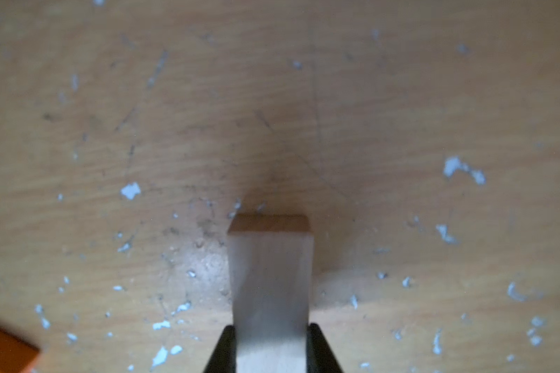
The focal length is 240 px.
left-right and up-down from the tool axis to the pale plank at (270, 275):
right 1 millimeter / up 31 millimeters
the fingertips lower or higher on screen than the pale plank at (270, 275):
lower
